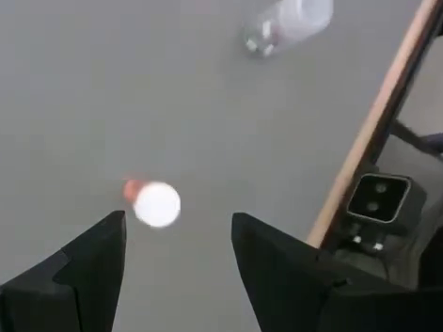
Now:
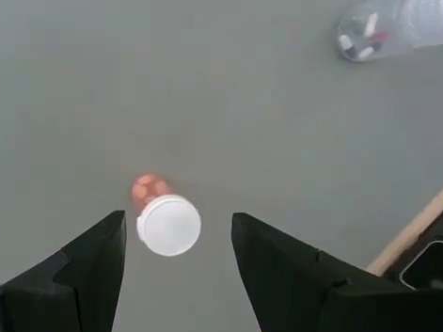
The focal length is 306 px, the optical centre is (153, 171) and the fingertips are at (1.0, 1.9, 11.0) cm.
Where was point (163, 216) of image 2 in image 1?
[149, 197]
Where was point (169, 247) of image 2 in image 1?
[159, 220]
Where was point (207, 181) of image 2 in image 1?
[178, 172]
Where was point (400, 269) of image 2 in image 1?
[346, 202]
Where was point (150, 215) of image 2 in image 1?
[140, 199]
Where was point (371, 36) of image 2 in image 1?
[268, 37]
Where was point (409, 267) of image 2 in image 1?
[352, 199]
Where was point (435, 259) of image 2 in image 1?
[367, 184]
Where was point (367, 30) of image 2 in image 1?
[264, 34]
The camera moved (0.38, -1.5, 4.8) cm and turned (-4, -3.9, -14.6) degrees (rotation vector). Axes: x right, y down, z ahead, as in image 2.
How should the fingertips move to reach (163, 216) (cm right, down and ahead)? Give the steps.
Same point in image 1: (149, 197)
Lens distortion: small
With the camera's turn undone = (149, 197) rotated by (4, 3.9, 14.6) degrees = (166, 177)
Shift in y = 177 - 216 = -39 px
Pixels from centre = 177 - 171 = 6 px
Depth = (focal length * move down - pixels from centre * move ahead) / shift = (306 * (-1.5) - 6 * 4.8) / (-39) = (-459 - 28.8) / (-39) = -487.8 / (-39) = 12.5 cm
Right of the camera = (x - centre x) * depth / focal length = (163 - 153) * 12.5 / 306 = 0.4 cm
Down from the camera = (y - centre y) * depth / focal length = (216 - 171) * 12.5 / 306 = 1.8 cm
From the fingertips = (right, down, depth) - fingertips = (0.4, 1.8, 12.5) - (1.0, 1.9, 11.0) = (-0.6, -0.1, 1.5) cm
Would closing now pinch that exact spot? maybe
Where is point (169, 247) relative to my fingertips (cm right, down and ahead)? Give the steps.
Same point in image 1: (159, 220)
Lens distortion: small
With the camera's turn undone = (159, 220) rotated by (4, 3.9, 14.6) degrees = (170, 201)
Shift in y = 201 - 247 = -46 px
Pixels from centre = 201 - 171 = 30 px
Depth = (focal length * move down - pixels from centre * move ahead) / shift = (306 * (-1.5) - 30 * 4.8) / (-46) = (-459 - 144) / (-46) = -603 / (-46) = 13.1 cm
Right of the camera = (x - centre x) * depth / focal length = (169 - 153) * 13.1 / 306 = 0.7 cm
Down from the camera = (y - centre y) * depth / focal length = (247 - 171) * 13.1 / 306 = 3.3 cm
From the fingertips = (right, down, depth) - fingertips = (0.7, 3.3, 13.1) - (1.0, 1.9, 11.0) = (-0.3, 1.4, 2.1) cm
Would closing now pinch that exact spot? no
